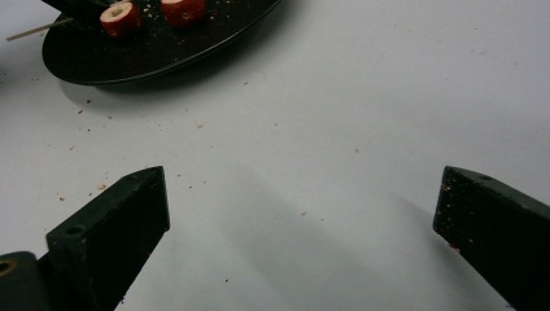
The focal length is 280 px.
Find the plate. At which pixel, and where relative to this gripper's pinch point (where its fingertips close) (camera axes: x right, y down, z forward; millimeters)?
[169,52], offset (-78, -75, 73)

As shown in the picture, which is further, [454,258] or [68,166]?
[68,166]

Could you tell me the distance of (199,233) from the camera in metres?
0.123

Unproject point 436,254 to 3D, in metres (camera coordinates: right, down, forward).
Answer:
(0.057, 0.035, 0.098)

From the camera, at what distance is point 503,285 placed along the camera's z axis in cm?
6.5

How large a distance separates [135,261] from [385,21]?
187 millimetres

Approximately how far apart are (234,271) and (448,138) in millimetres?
106

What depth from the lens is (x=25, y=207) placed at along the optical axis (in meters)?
0.154

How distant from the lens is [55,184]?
0.159 meters

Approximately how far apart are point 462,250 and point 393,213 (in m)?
0.033

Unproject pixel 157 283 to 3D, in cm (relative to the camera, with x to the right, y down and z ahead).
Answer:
(-4.8, 5.2, 11.4)

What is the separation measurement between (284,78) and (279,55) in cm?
2.4

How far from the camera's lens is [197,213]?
0.129 meters

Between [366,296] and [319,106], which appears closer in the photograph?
[366,296]

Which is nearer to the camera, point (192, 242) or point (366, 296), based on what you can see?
point (366, 296)

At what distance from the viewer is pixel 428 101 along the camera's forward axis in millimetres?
135

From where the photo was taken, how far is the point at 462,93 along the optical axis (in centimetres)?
13.3

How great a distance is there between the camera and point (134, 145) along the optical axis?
0.164 metres
